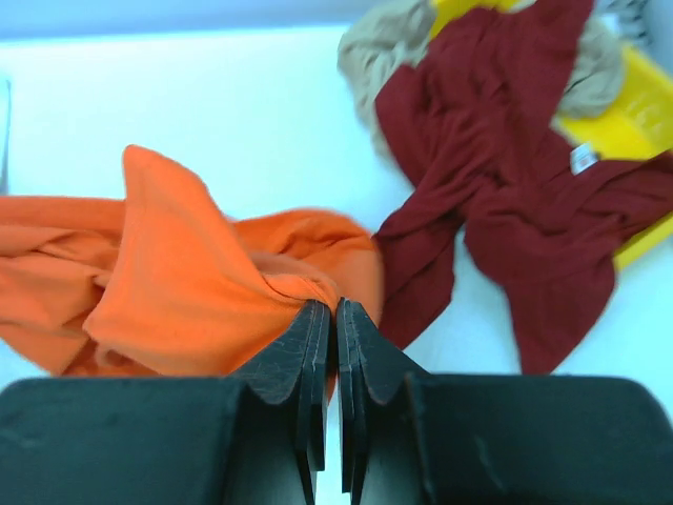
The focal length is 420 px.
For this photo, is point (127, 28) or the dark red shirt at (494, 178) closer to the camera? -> The closer one is the dark red shirt at (494, 178).
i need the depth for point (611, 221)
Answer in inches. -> About 15.5 inches.
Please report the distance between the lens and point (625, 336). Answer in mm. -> Approximately 408 millimetres.
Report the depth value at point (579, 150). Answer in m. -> I'd say 0.445 metres.
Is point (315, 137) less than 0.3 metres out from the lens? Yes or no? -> no
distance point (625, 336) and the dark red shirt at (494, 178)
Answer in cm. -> It's about 20.5 centimetres.
